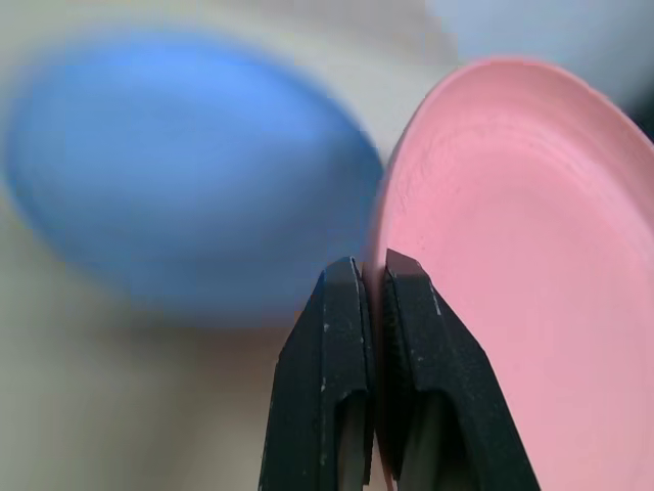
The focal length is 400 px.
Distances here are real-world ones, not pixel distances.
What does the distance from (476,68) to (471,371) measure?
0.389ft

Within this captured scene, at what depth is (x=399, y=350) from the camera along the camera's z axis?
0.217 feet

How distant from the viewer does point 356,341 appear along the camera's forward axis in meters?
0.07

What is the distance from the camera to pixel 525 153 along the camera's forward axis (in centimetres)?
17.3

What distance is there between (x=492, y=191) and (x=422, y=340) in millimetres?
108

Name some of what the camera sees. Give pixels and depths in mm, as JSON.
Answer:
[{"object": "salmon pink plate", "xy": [511, 257], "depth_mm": 148}]

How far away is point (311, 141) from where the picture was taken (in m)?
0.27

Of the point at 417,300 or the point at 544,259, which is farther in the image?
the point at 544,259

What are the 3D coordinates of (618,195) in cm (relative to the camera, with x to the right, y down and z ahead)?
(14.6, -2.4, 19.9)

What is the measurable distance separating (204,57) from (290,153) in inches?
3.29

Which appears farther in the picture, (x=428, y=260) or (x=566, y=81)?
(x=566, y=81)

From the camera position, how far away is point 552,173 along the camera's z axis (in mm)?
182

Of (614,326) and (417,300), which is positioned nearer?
(417,300)

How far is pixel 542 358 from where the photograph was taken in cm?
13.7

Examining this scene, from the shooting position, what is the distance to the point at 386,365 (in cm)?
7.1

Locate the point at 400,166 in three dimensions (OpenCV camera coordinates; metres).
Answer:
(0.019, -0.019, 0.100)

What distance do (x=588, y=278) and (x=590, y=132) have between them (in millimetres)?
69

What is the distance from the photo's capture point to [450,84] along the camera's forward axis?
0.435 feet
